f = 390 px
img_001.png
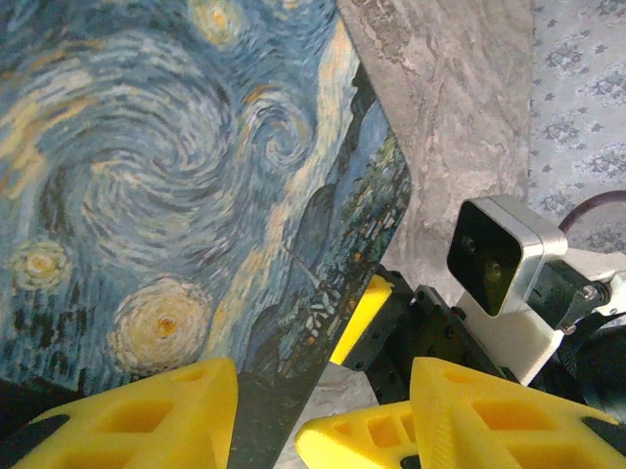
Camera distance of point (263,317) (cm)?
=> Close to 11.1 cm.
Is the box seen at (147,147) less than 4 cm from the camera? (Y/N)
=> N
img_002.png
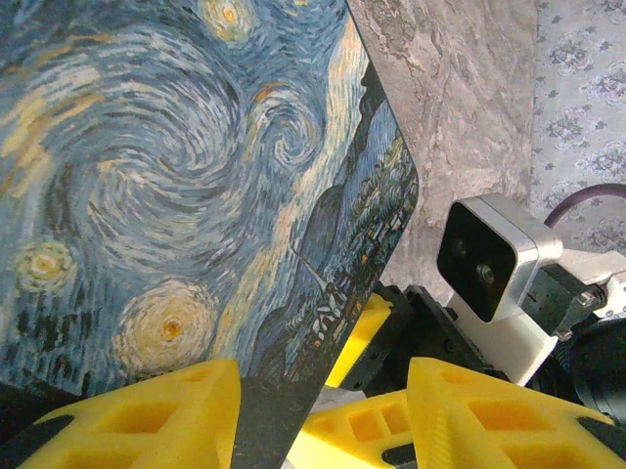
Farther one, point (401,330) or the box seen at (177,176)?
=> I'd go with point (401,330).
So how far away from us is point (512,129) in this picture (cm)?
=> Roughly 50.2 cm from the viewpoint.
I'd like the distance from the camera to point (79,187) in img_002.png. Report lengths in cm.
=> The depth is 7.2 cm.
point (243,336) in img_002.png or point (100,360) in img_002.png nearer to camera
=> Point (100,360) in img_002.png is closest.
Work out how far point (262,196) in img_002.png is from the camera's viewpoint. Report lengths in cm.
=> About 10.5 cm from the camera.
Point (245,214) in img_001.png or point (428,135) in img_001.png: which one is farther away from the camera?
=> Point (428,135) in img_001.png lies farther out.
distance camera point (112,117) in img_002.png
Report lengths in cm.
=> Maybe 7.5 cm.
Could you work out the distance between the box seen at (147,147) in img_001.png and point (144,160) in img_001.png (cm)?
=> Roughly 0.3 cm.
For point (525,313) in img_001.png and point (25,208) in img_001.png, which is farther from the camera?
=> point (525,313) in img_001.png
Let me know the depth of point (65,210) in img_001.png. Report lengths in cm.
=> Roughly 7.3 cm from the viewpoint.
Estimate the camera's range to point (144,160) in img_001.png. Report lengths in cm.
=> 8.3 cm from the camera.
